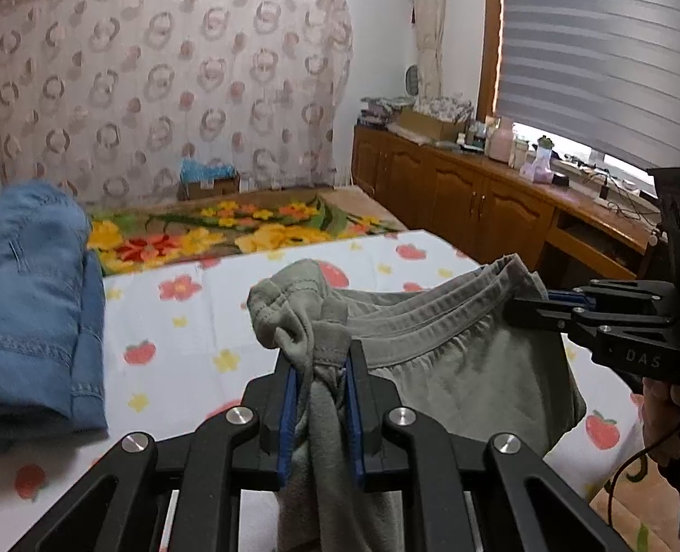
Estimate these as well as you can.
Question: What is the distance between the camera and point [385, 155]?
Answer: Point [385, 155] sits 196.4 cm from the camera.

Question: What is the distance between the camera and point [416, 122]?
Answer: Point [416, 122] sits 179.4 cm from the camera.

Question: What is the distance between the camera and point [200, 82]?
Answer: Point [200, 82] sits 156.3 cm from the camera.

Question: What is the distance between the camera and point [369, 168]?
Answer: Point [369, 168] sits 212.7 cm from the camera.

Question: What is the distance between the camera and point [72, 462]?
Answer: Point [72, 462] sits 16.8 cm from the camera.

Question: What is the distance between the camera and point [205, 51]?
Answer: Point [205, 51] sits 148.5 cm from the camera.

